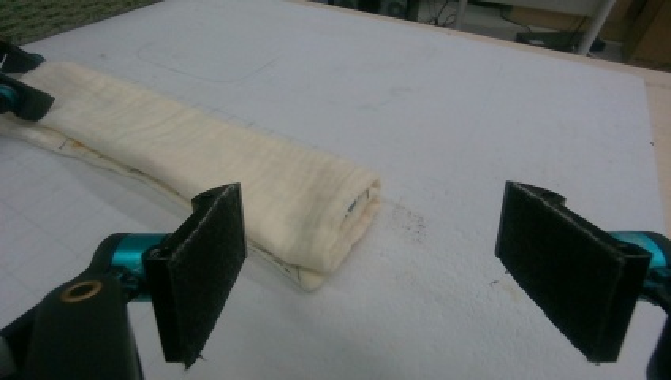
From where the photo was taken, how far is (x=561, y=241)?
0.075 m

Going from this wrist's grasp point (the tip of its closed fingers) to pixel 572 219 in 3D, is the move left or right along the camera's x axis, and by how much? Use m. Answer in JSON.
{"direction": "right", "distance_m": 0.042}

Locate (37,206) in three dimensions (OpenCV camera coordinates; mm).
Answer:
(-180, 10, 206)

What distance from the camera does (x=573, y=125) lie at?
0.273m

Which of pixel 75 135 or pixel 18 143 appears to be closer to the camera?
pixel 75 135

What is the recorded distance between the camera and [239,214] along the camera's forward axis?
9.8 centimetres

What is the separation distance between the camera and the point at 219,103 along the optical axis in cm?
29.1

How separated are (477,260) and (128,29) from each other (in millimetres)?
459

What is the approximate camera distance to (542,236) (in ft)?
0.266

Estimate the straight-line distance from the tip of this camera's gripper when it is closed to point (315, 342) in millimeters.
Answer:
75

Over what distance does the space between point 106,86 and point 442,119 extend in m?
0.272

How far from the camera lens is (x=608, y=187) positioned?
22.3 centimetres

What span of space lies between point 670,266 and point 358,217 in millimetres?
133

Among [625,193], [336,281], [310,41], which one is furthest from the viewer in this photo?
[310,41]

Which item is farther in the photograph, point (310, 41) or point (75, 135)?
point (310, 41)

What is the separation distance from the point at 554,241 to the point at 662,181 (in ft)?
0.744

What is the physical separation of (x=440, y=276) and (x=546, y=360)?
5.5 centimetres

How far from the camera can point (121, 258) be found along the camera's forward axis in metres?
0.072

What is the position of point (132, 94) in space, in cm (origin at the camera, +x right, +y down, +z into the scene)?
(-15.8, -7.4, 26.6)

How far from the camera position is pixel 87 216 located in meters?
0.201

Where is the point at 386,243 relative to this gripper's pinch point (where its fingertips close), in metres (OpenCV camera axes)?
(0.020, 0.023, 0.077)

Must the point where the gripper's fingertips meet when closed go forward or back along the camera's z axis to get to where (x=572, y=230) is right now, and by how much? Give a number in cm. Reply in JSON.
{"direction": "back", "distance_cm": 4.1}

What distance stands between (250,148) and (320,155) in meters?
0.046

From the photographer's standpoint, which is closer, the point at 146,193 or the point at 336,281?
the point at 336,281

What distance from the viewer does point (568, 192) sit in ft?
0.720

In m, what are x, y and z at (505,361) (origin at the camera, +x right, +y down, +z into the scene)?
(0.073, 0.074, 0.146)

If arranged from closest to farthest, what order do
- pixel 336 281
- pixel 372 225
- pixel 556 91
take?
pixel 336 281 → pixel 372 225 → pixel 556 91
